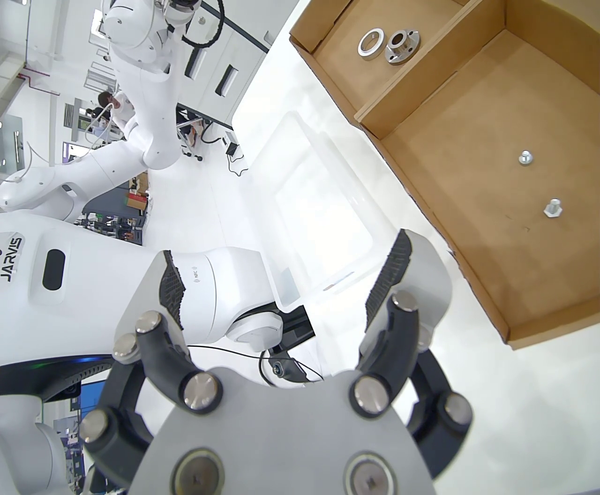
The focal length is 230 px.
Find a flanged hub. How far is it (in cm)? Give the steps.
Location: (402, 46)
Edges: (388, 62), (414, 30)
Size in the image = √((414 - 388)² + (62 - 30)²) = 41 px
Actual size ≈ 5.8 cm
Distance = focal length × actual size / size in the image = 230 × 5.8 / 41 = 32.5 cm
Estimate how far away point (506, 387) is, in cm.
22.3
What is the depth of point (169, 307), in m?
0.090
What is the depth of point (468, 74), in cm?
27.1
